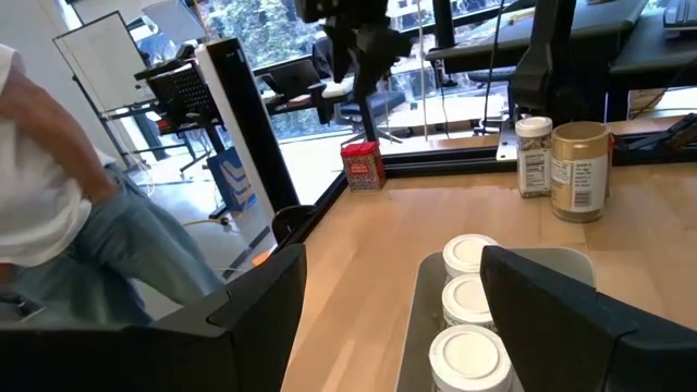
If a tool sweeps the tan cylinder near (579, 137) rightward in the camera image, does the tan cylinder near (579, 137) get closer to the jar lid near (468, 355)?
(A) no
(B) yes

(A) no

If the camera swivels sideways, in which direction, left or right, is the jar lid lost before it is ever centred?
(A) right
(B) left

(B) left

Cropping away the half of the image with the tan cylinder near (579, 137), which half would be kept, left or right?
(A) left
(B) right

(A) left

In a nearest-first ordering of the tan cylinder near (579, 137) and the jar lid by distance from the camera, would placing the jar lid first be correct or wrong?
(A) wrong
(B) correct

(B) correct

Plotting raw top-origin pixel (x, y) centers on a standard y-up chart, which point sits nearer the chart's top, the tan cylinder near (579, 137) or the jar lid?
(A) the jar lid
(B) the tan cylinder

(A) the jar lid

If the photo were read like a map with north at the top, which of the tan cylinder near (579, 137) or the jar lid would be further north?
(A) the jar lid
(B) the tan cylinder

(B) the tan cylinder

